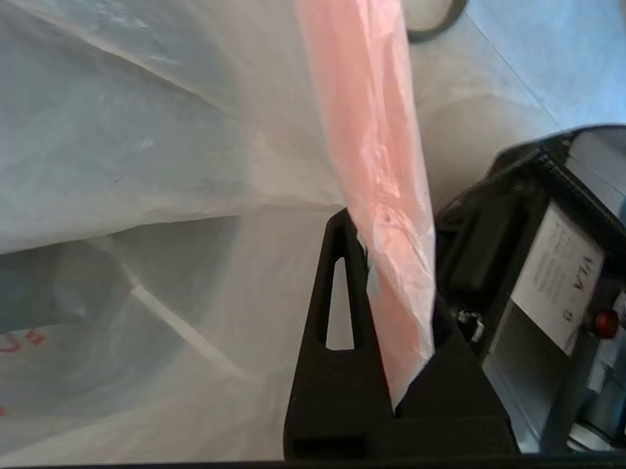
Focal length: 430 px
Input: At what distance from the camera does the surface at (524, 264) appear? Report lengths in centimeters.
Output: 31.7 centimeters
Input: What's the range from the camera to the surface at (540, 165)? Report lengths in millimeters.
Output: 310 millimeters
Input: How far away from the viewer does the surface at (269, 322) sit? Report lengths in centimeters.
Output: 48.6 centimeters
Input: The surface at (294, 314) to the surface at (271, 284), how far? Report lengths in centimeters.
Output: 4.5 centimeters
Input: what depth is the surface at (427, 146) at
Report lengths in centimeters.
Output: 62.0 centimeters
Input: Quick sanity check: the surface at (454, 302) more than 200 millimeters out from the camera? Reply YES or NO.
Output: YES
